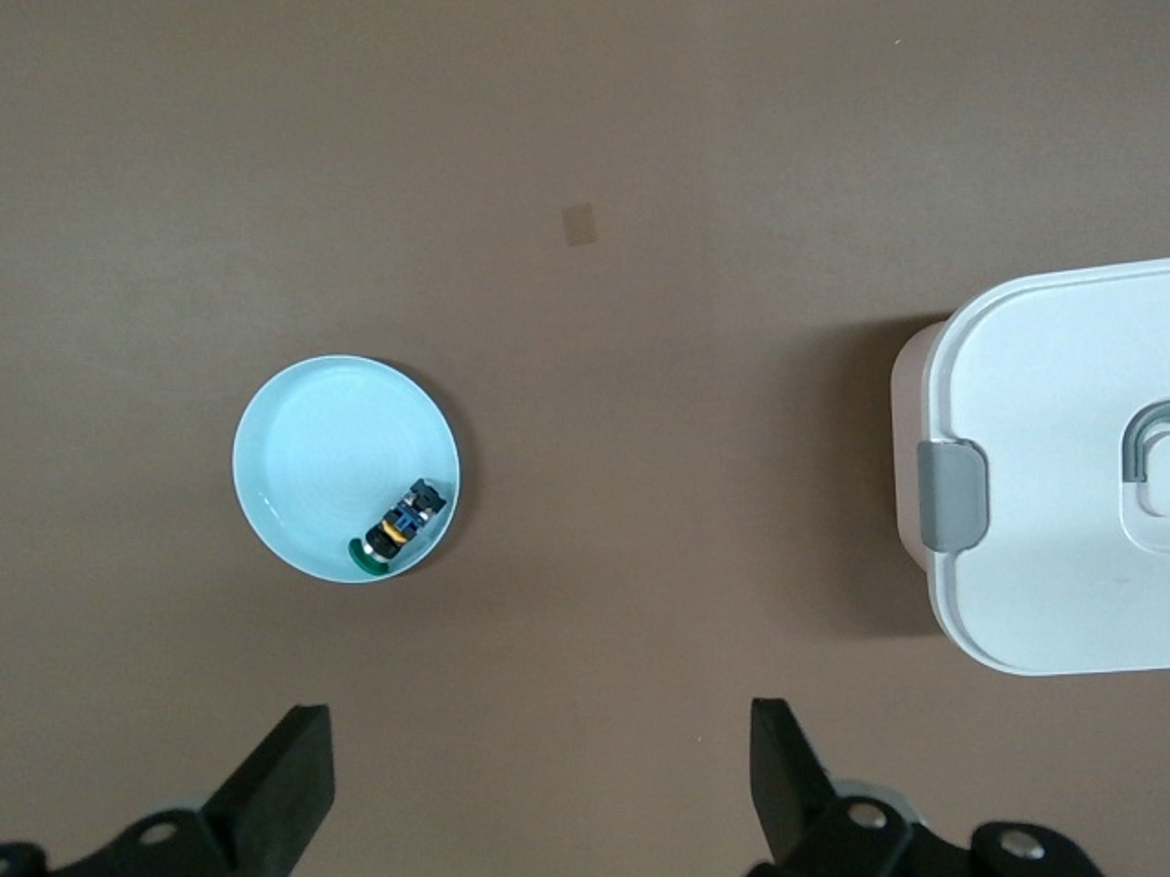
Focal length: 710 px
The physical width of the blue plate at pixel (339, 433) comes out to 18.2 centimeters.
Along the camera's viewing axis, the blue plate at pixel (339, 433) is 57.4 centimeters out.
